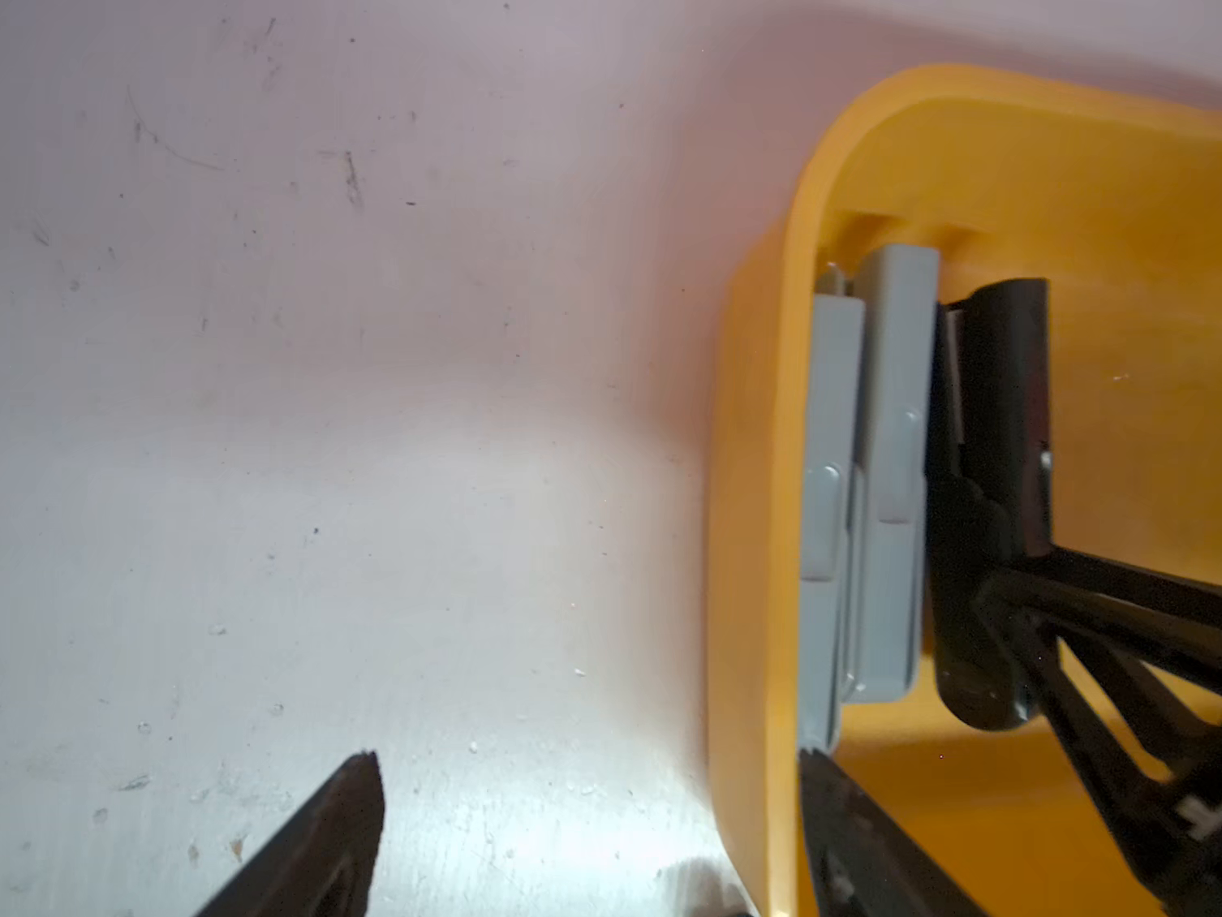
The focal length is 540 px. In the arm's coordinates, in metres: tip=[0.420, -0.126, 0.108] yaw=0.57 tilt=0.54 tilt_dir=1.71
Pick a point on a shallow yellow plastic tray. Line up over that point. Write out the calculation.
Shallow yellow plastic tray: at (1184, 217)
Spot straight below the gripper: (516, 643)
Gap right in the image ≈ 0.229 m
Gap up in the image ≈ 0.137 m
Image right, in the arm's axes = (cos(yaw), sin(yaw)) = (cos(0.57), sin(0.57)) = (0.842, 0.540)
Image up, in the arm's axes = (-sin(yaw), cos(yaw)) = (-0.540, 0.842)
Move = gap right × image right + gap up × image up = 0.229 × (0.842, 0.540) + 0.137 × (-0.540, 0.842) = (0.119, 0.239) m
Target = tip + move = (0.420, -0.126) + (0.119, 0.239) = (0.539, 0.113) m
Distance to move = √(0.119² + 0.239²) = 0.267 m
Lined up already (within 0.02 m)? 0.267 ≥ 0.02, so no
